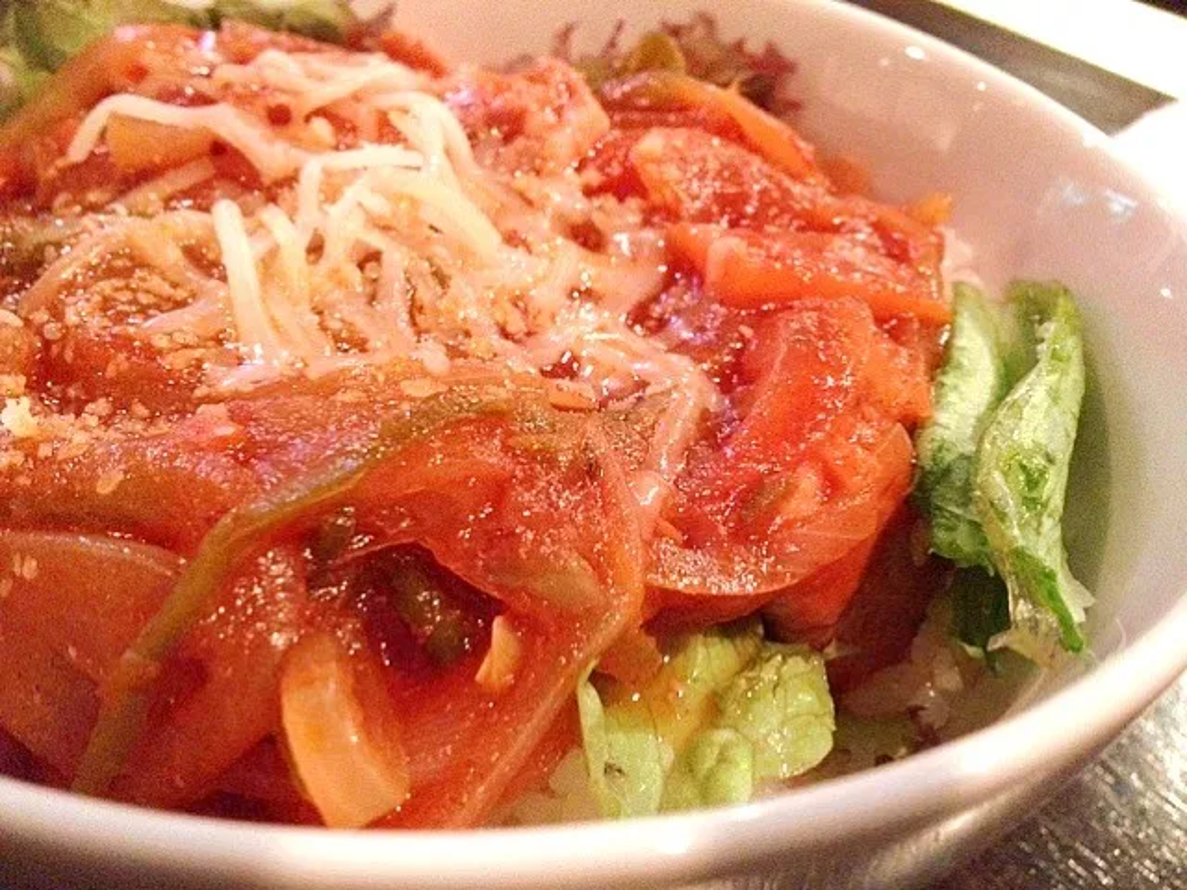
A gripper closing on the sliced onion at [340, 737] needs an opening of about 0.4 inches.
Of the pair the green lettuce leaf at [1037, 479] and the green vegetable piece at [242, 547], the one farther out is the green lettuce leaf.
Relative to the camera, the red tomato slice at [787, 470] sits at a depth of 9.3 inches.
